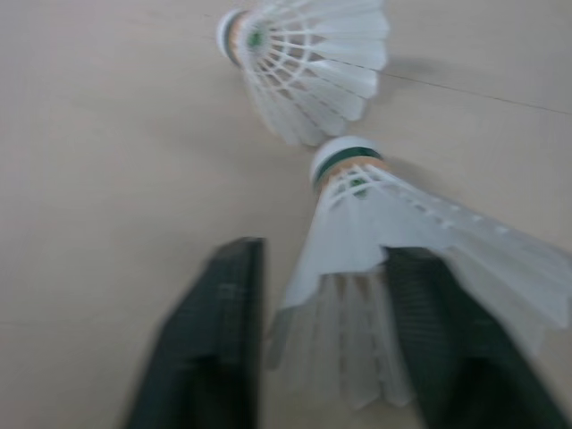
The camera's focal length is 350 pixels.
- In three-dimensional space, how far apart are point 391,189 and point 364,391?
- Roughly 2.4 inches
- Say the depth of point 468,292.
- Roughly 2.7 inches
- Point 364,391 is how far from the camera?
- Roughly 3.4 inches
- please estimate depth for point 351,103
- Roughly 5.8 inches
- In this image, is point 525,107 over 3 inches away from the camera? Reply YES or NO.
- YES
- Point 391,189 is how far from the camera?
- Roughly 4.4 inches
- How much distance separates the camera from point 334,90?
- Roughly 5.8 inches
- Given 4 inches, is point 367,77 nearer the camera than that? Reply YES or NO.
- NO
